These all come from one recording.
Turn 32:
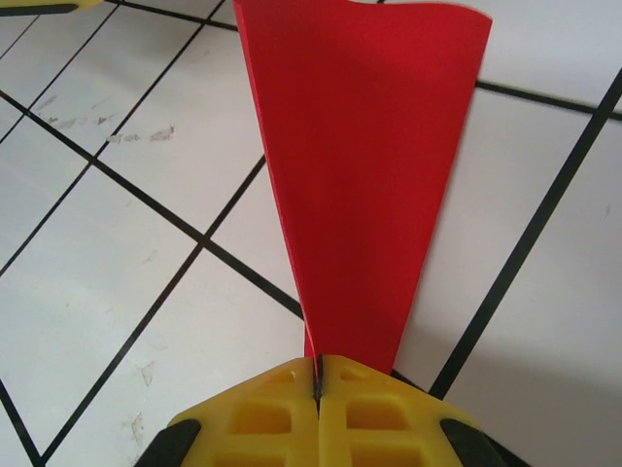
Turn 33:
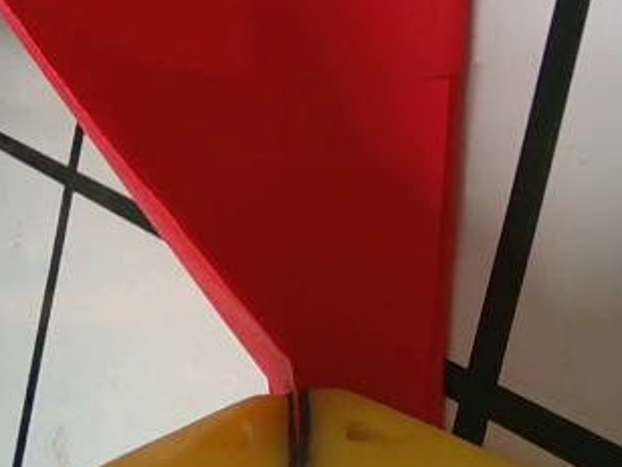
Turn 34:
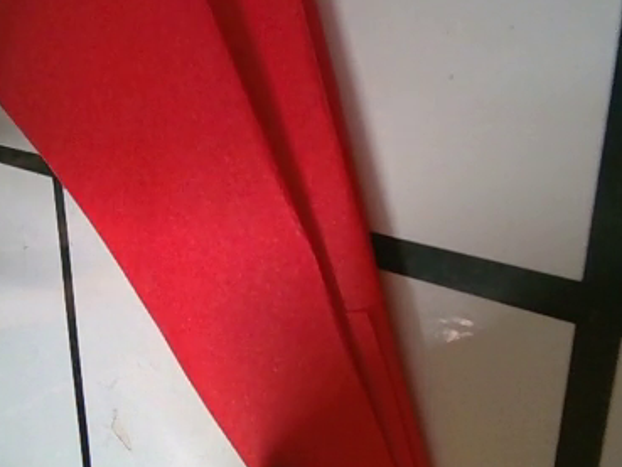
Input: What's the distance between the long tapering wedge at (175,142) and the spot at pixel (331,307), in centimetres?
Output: about 2.9 centimeters
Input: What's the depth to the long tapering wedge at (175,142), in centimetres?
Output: about 8.4 centimeters
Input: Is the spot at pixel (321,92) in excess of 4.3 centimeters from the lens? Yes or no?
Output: yes
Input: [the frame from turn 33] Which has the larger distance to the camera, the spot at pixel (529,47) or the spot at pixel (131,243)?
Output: the spot at pixel (131,243)
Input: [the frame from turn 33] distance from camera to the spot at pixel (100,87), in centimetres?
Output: about 10.7 centimeters
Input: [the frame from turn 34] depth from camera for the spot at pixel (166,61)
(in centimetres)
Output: about 8.1 centimeters
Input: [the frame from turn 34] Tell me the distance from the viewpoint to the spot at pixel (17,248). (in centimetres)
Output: about 14.5 centimeters
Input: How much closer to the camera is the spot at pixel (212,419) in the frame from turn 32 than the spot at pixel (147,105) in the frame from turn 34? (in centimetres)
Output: 2.2 centimeters
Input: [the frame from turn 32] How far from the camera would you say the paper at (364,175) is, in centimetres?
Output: about 13.0 centimeters
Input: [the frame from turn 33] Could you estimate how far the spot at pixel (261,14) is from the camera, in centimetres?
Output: about 10.3 centimeters
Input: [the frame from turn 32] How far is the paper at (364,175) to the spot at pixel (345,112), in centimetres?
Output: about 2.7 centimeters
